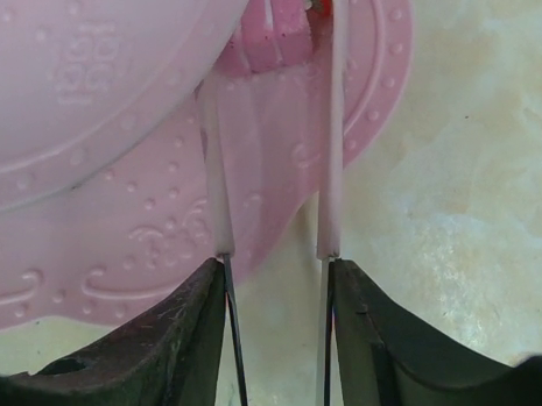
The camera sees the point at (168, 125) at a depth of 0.191 meters.
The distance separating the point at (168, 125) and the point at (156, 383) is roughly 0.135 meters.
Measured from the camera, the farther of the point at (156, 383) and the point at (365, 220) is the point at (365, 220).
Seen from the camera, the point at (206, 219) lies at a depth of 0.186 meters.
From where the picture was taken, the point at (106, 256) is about 0.188 meters away.
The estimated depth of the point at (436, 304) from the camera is 0.183 meters.
